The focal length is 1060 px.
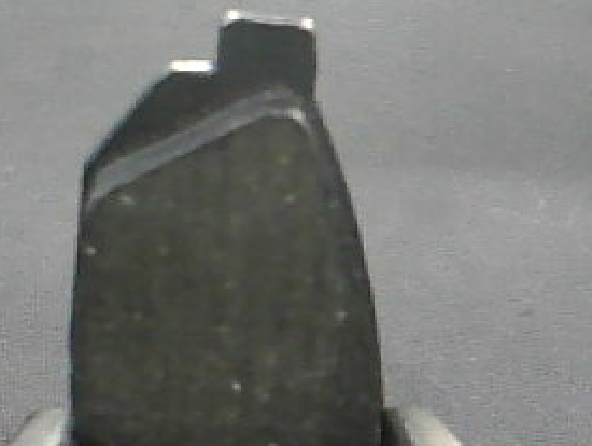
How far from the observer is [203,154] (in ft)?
0.393

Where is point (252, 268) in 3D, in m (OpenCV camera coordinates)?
(-0.005, 0.005, 0.124)

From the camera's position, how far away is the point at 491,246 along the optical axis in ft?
1.984

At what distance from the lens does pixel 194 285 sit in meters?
0.123

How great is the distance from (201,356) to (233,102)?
0.030m

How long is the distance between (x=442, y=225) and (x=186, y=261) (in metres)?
0.509

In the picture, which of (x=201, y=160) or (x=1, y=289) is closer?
(x=201, y=160)

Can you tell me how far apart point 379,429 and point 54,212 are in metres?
0.535

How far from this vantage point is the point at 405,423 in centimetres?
12.4

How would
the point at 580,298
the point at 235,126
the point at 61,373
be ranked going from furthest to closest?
the point at 580,298
the point at 61,373
the point at 235,126

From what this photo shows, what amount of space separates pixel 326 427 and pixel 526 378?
0.410m

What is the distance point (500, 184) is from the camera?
0.658m

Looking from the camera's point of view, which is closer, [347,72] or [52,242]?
[52,242]

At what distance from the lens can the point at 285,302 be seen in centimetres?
12.4

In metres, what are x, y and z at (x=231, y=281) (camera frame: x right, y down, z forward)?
(-0.008, 0.007, 0.124)

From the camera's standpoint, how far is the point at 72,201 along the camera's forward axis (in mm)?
631

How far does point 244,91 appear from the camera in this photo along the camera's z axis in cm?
12.4

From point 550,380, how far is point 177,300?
421mm

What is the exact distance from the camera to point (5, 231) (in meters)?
0.622

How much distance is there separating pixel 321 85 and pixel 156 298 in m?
0.627

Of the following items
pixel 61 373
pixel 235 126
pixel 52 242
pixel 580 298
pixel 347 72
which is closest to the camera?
pixel 235 126

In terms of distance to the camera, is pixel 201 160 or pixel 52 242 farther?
pixel 52 242

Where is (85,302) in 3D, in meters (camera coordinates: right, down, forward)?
(-0.025, 0.009, 0.122)
